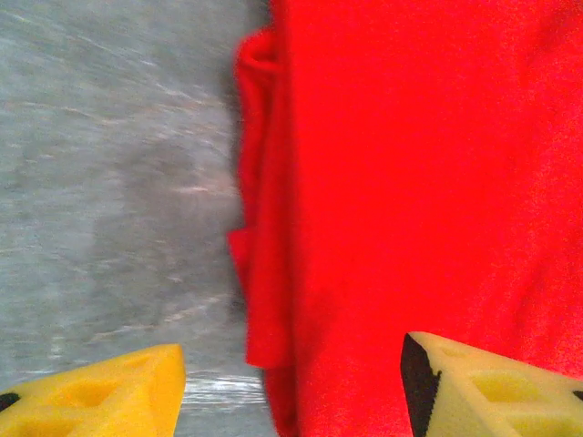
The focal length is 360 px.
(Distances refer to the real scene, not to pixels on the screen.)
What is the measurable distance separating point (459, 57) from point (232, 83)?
0.110m

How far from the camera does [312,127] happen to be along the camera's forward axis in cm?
14.5

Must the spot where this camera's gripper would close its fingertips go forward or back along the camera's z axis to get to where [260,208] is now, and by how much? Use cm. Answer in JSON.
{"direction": "forward", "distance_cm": 4.9}

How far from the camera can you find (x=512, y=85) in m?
0.184

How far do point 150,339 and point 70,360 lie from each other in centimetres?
3.0

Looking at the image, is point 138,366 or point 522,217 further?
point 522,217

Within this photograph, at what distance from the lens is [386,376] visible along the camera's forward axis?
16.3cm

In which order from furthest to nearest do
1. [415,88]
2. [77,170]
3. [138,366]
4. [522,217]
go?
1. [522,217]
2. [415,88]
3. [77,170]
4. [138,366]

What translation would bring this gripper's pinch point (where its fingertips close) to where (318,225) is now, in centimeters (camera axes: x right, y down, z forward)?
(1.2, -3.2, 5.4)

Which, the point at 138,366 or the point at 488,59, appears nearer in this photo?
the point at 138,366

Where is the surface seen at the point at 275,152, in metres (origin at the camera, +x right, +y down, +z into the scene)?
(-0.005, -0.026, 0.141)

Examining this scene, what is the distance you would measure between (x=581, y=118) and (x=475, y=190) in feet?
0.276

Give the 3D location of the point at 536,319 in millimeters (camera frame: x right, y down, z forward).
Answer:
(144, 58, 205)

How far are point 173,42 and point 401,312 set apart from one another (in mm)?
150

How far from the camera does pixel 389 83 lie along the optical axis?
157 millimetres

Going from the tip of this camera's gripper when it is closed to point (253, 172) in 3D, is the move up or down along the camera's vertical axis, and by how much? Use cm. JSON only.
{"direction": "up", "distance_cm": 5.4}

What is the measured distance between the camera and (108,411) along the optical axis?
0.061 m

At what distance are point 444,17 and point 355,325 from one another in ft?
0.482

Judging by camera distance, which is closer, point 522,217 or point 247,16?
point 247,16

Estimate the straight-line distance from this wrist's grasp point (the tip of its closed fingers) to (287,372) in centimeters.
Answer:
7.5

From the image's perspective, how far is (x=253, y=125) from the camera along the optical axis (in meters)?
0.142

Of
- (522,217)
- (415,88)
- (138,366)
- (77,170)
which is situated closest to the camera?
(138,366)

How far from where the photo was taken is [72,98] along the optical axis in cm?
12.9

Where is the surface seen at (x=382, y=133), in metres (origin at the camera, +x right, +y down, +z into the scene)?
(0.042, -0.038, 0.158)

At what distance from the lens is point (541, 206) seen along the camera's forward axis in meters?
0.198

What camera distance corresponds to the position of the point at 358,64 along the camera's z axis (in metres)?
0.151

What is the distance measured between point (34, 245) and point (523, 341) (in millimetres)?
247
